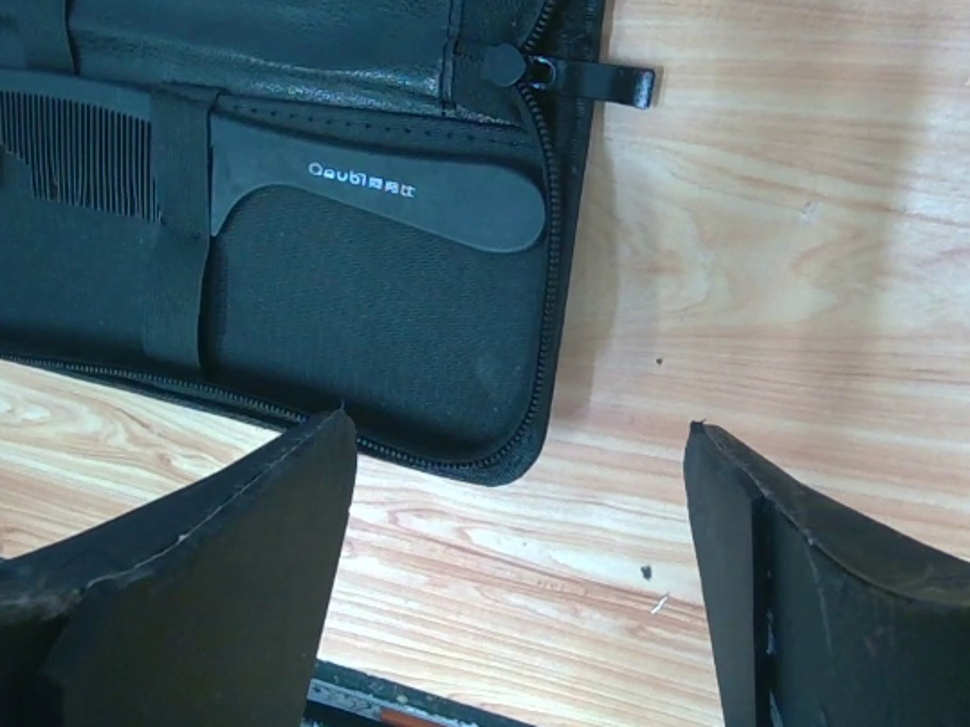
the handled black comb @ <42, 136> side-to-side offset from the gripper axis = Left by 14.0 cm.
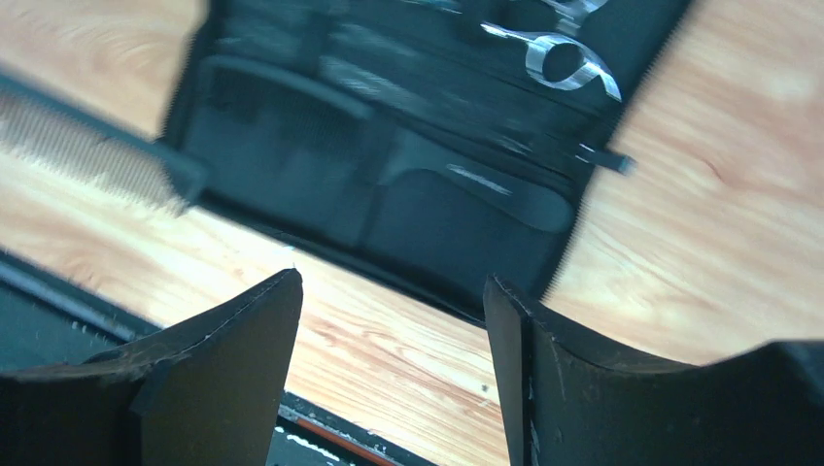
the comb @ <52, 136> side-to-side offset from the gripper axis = Left by 22.7 cm.
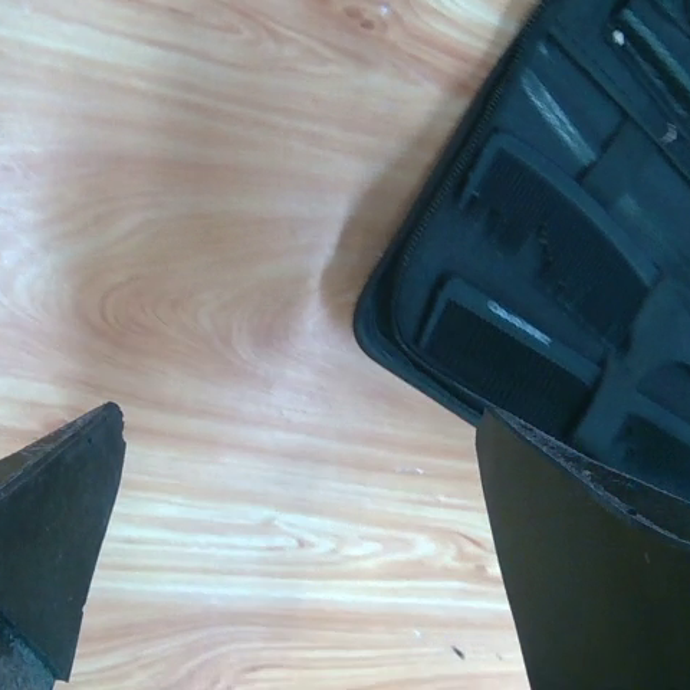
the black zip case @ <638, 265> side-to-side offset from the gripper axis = Right by 12.7 cm.
